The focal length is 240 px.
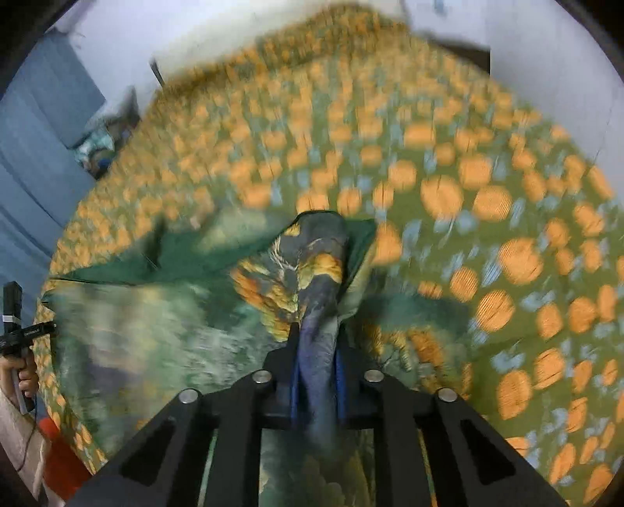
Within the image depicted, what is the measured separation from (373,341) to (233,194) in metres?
0.272

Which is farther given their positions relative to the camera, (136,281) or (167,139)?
(167,139)

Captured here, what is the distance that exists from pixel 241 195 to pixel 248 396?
11.59 inches

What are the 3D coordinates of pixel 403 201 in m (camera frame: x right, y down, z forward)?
(0.091, -0.068, 0.229)

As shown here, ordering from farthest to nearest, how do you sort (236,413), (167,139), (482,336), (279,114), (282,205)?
(167,139)
(279,114)
(282,205)
(482,336)
(236,413)

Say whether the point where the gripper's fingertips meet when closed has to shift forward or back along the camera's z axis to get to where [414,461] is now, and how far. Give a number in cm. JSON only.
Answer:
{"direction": "back", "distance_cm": 8.6}

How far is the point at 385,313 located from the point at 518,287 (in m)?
0.126

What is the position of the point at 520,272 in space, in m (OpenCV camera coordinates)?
(0.183, 0.004, 0.156)

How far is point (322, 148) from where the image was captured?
311mm

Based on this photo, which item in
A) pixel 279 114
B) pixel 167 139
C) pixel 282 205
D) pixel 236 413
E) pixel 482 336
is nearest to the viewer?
pixel 236 413

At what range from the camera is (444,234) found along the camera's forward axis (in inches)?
7.89

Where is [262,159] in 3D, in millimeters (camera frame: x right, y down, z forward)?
(-83, -172, 347)

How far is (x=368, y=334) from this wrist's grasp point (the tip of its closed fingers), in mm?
67

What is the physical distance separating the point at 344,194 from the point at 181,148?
533mm

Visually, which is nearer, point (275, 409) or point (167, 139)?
point (275, 409)

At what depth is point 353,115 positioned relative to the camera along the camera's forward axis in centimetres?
33.7

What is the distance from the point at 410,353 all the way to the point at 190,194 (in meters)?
0.401

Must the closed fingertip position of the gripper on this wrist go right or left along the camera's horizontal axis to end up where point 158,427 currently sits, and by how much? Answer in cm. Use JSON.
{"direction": "left", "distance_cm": 5.2}

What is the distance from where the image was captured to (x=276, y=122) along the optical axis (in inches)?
15.80

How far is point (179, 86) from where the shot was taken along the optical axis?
91.9 centimetres

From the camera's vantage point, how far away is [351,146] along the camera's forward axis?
29.6 cm

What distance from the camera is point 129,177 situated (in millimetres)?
592

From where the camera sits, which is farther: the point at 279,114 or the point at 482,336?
the point at 279,114

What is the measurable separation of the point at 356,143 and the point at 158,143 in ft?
2.561

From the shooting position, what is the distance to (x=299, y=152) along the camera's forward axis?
325 mm

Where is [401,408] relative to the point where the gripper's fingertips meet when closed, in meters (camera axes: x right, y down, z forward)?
(0.027, 0.009, -0.065)

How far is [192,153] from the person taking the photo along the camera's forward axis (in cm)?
46.4
